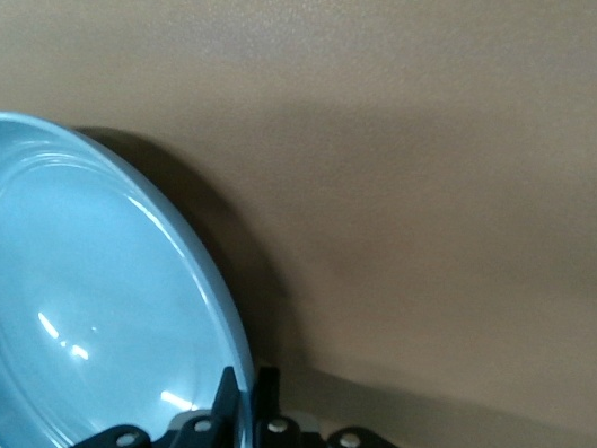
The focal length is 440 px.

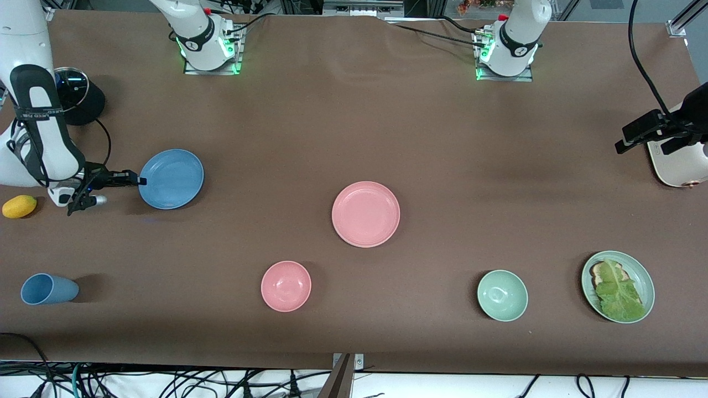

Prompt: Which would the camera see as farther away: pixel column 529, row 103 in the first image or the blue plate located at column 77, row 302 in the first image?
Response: The blue plate located at column 77, row 302 in the first image.

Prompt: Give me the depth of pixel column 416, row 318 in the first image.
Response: Approx. 13.4 cm.

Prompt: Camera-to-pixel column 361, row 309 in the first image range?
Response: Approx. 14.0 cm.

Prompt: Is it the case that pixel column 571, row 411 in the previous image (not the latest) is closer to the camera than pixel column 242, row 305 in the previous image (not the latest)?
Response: Yes.

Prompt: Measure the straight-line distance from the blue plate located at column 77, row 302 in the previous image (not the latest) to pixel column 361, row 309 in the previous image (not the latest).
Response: Approx. 12.7 cm.

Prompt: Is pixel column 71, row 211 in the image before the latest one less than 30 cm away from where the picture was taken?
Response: Yes.

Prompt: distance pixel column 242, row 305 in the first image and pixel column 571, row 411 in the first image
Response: Approx. 10.6 cm.

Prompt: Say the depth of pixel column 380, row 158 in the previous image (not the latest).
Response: Approx. 12.5 cm.

